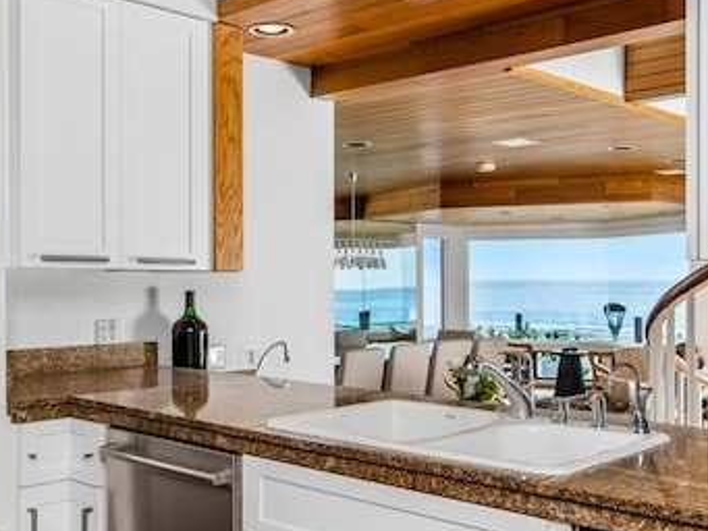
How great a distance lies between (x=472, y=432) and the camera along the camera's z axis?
7.37 ft

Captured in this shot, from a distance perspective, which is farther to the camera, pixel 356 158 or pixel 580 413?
pixel 356 158

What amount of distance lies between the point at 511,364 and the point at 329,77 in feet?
6.46

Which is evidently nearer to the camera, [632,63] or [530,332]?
[632,63]

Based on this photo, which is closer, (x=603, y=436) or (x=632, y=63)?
(x=603, y=436)

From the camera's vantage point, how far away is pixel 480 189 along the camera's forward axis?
8702 millimetres

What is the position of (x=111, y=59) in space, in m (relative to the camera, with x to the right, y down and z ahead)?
(-0.77, -0.66, 2.83)

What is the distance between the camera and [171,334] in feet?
11.2

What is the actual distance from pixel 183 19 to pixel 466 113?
227 cm

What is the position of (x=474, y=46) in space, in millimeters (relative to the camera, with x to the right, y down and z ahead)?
(453, -833, 3509)

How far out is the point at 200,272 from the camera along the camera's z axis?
333 centimetres

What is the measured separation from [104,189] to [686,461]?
1829 millimetres

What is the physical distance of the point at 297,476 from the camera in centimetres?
207

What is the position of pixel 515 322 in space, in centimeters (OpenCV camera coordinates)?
(210, 75, 1205)

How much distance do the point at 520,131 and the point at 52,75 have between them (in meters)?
3.49

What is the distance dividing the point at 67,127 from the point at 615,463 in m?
1.82

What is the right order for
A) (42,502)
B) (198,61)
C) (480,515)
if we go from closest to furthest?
(480,515) → (42,502) → (198,61)

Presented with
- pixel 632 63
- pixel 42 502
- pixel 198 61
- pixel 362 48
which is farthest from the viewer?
pixel 632 63

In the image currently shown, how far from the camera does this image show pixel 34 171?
2.60 meters

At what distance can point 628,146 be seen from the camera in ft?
20.6

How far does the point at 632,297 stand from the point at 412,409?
30.6 feet

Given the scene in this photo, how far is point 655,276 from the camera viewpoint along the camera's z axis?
11.2 meters

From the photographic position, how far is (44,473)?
102 inches
